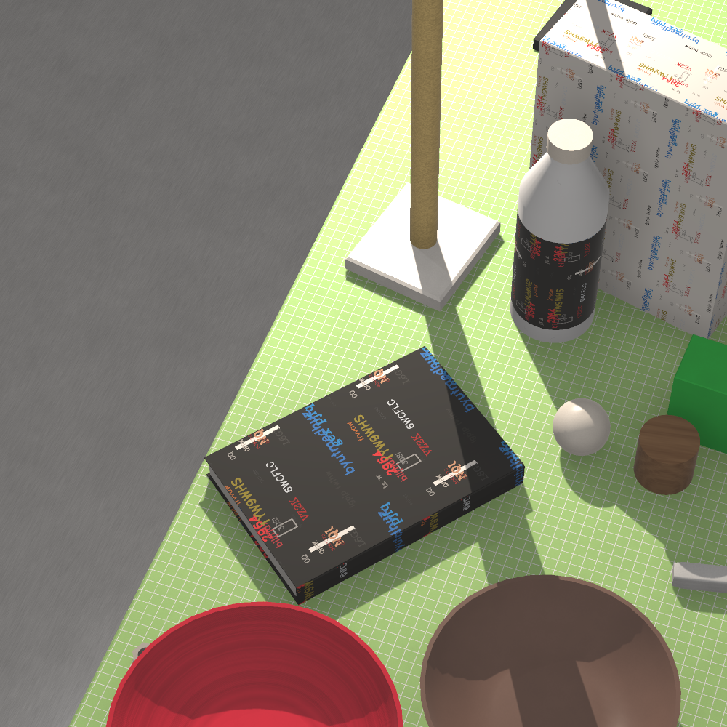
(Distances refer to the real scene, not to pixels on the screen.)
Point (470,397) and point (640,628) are 0.2 m apart.
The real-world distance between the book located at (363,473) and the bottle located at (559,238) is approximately 0.2 m.
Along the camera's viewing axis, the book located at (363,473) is 1.3 m out.
